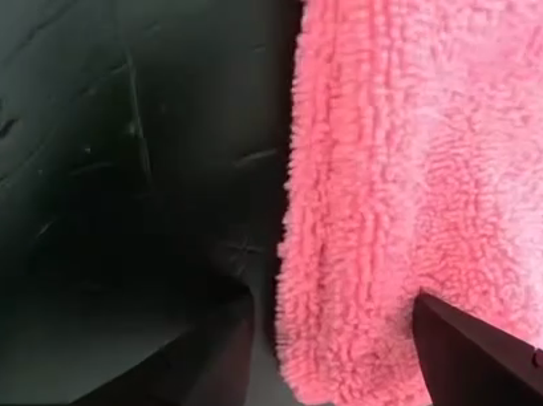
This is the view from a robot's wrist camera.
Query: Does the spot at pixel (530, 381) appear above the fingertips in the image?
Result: No.
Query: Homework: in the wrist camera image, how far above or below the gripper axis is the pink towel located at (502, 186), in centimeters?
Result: 3.1 centimeters up.
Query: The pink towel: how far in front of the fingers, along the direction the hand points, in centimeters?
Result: Around 1.4 centimeters.
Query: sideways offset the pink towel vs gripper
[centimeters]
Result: 4.4 centimeters to the right.
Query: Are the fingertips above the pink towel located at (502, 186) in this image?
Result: No.
